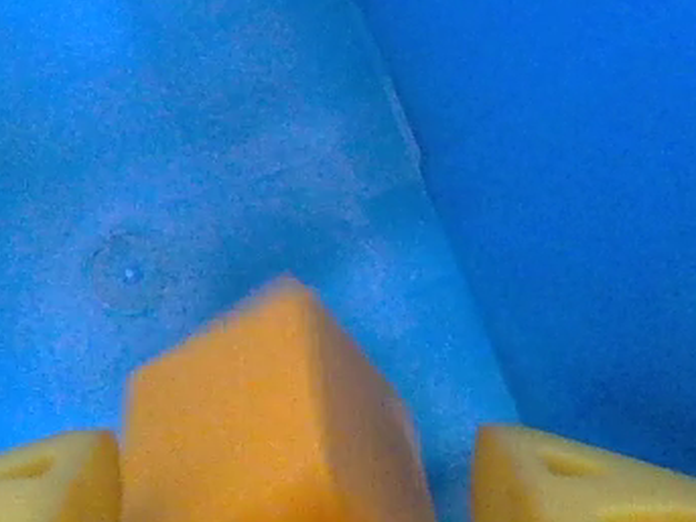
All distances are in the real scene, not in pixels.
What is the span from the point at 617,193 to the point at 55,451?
6.5 centimetres

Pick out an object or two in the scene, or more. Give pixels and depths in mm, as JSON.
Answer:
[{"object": "orange lego", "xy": [272, 474], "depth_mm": 91}]

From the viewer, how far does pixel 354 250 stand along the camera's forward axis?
0.161 meters

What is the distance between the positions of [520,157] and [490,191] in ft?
0.060

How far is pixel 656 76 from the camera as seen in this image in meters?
0.071

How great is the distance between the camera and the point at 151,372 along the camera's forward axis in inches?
4.56

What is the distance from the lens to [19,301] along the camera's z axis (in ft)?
0.509

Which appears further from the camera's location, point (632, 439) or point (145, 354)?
point (145, 354)

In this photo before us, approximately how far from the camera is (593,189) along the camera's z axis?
9.1cm

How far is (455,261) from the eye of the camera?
16.2 centimetres

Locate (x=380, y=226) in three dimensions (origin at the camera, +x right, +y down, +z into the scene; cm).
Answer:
(0.6, -0.7, 16.1)

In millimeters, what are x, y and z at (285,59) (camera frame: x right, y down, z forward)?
(-13, -41, 160)

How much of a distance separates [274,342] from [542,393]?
5.5 centimetres

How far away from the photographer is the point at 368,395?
0.118 m

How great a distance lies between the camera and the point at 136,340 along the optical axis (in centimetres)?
15.7

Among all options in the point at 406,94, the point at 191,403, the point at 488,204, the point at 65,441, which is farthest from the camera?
the point at 406,94

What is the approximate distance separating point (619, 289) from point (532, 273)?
0.088ft

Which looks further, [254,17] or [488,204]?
[254,17]
